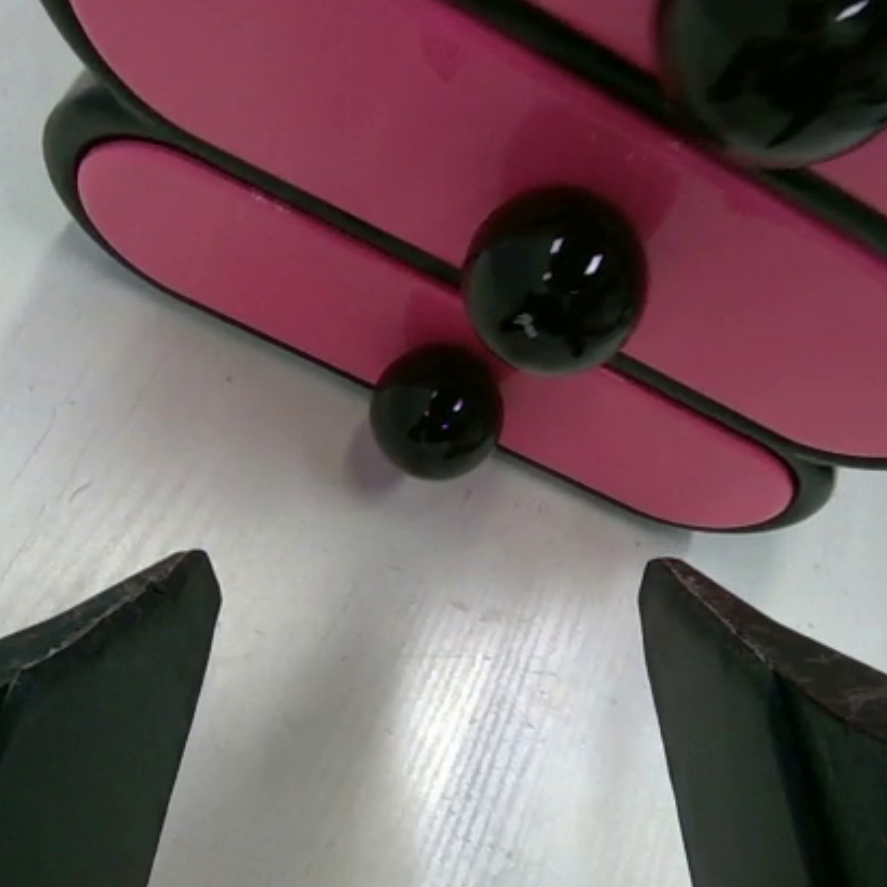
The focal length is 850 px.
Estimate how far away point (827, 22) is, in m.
0.08
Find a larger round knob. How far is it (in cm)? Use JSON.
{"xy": [795, 57], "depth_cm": 8.6}
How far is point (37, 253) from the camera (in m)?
0.21
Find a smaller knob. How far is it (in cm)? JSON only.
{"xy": [434, 406], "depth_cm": 18.7}
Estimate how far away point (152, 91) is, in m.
0.15
